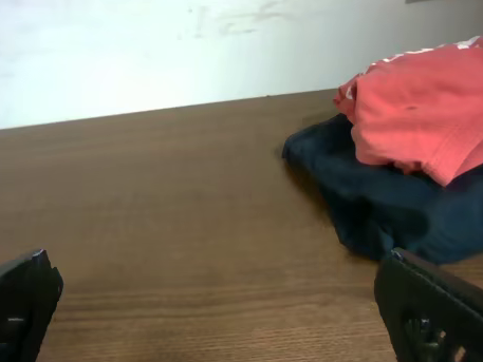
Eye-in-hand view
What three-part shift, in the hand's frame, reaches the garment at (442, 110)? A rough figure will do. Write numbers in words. Nineteen centimetres right, zero centimetres up, twenty-one centimetres forward.
